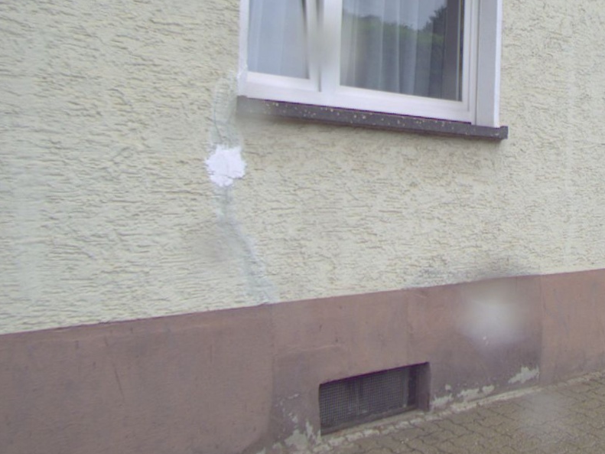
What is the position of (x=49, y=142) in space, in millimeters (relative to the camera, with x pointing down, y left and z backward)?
(-318, 963, -3072)

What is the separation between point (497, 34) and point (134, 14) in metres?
2.36

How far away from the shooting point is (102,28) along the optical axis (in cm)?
317

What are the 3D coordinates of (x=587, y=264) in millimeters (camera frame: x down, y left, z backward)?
(258, -2024, -5191)

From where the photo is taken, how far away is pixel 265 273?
362 cm

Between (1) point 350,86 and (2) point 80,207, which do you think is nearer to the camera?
(2) point 80,207

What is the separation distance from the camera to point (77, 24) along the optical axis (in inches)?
122

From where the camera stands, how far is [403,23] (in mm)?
4765

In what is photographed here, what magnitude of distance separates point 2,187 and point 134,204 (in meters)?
0.52

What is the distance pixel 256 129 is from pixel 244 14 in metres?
0.51

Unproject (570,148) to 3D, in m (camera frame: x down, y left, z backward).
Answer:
(-0.51, -1.84, -5.01)

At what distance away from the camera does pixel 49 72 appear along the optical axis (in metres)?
3.06

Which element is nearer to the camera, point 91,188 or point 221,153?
point 91,188

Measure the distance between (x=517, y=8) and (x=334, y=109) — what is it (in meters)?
1.65

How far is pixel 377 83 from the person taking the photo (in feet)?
15.2

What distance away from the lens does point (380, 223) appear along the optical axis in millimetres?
4043

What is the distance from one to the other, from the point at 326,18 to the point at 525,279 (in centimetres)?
204

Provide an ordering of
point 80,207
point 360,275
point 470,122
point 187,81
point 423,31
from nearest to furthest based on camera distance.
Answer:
point 80,207 < point 187,81 < point 360,275 < point 470,122 < point 423,31

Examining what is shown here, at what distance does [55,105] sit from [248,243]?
1.01 meters

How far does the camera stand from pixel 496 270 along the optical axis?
4.61 meters

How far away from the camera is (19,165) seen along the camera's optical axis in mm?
3015

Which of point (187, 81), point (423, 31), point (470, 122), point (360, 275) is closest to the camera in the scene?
point (187, 81)

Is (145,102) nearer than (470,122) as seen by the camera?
Yes
